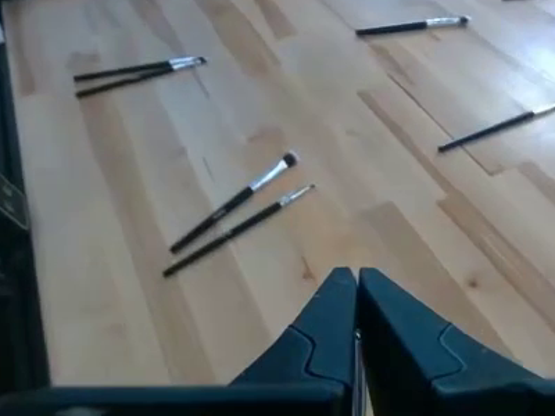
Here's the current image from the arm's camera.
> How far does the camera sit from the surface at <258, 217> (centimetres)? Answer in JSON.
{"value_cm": 37.2}
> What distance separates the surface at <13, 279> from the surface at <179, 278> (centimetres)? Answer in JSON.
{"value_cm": 12.8}
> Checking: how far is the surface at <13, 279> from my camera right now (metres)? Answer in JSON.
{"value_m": 0.361}
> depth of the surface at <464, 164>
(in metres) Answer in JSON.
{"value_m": 0.383}
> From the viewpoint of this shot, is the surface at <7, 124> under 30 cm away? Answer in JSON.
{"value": false}
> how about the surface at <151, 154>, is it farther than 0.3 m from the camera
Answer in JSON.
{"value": true}
